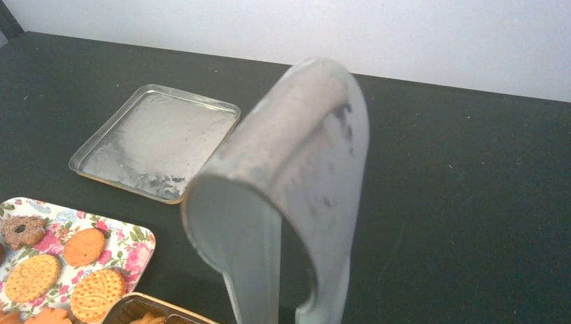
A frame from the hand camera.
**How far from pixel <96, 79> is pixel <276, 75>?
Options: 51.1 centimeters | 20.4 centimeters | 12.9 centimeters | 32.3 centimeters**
32.3 centimeters

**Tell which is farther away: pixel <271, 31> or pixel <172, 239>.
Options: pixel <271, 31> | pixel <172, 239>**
pixel <271, 31>

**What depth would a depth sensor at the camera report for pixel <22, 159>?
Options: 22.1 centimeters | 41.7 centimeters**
41.7 centimeters

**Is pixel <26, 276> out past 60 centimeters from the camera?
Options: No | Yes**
No

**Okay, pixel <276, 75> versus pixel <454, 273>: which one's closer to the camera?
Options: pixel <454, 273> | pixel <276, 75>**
pixel <454, 273>

